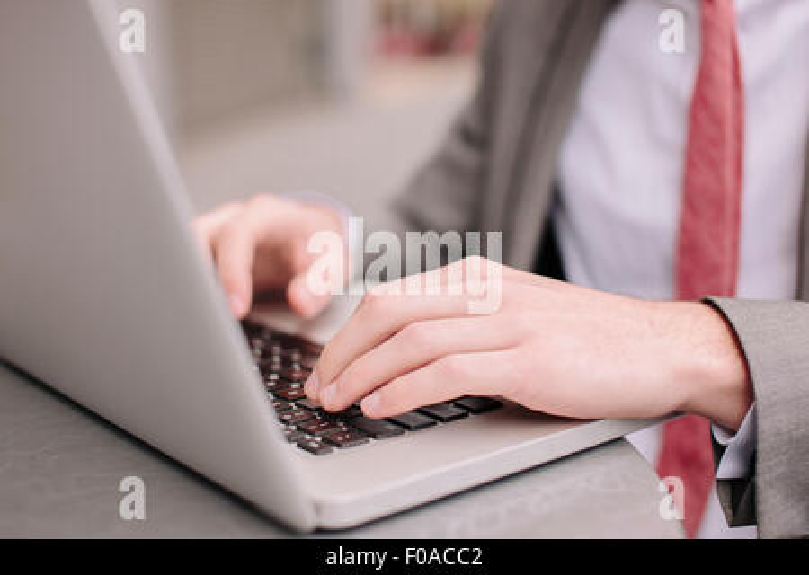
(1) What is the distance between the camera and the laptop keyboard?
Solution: 563mm
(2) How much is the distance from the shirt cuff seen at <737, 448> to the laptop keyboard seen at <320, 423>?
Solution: 195mm
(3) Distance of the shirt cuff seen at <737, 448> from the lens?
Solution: 596mm
